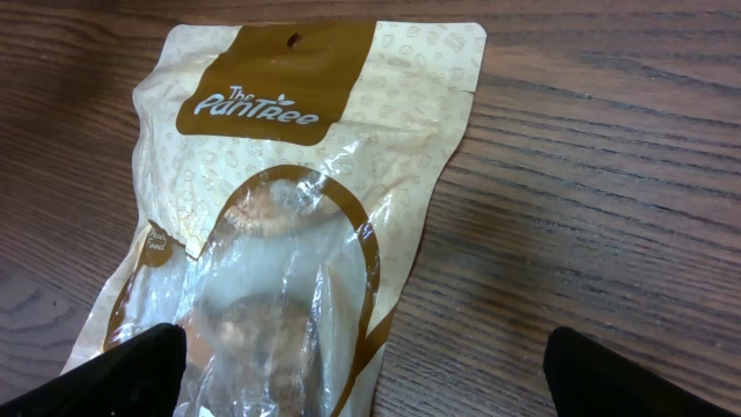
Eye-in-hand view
Right now, the snack bag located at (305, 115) is 8.7 cm from the gripper tips.
